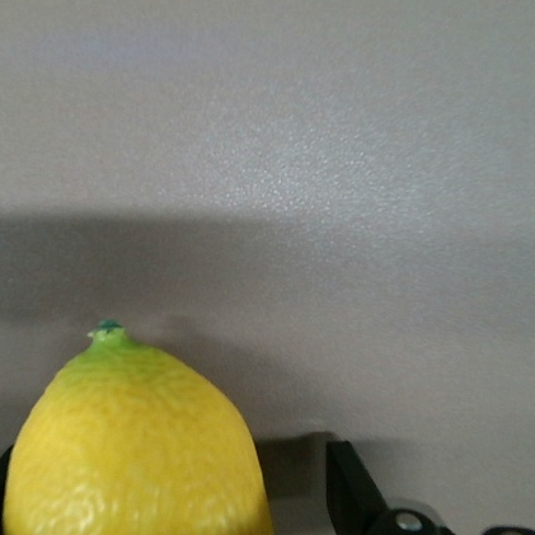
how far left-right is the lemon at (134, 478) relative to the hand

left by 0.6 cm

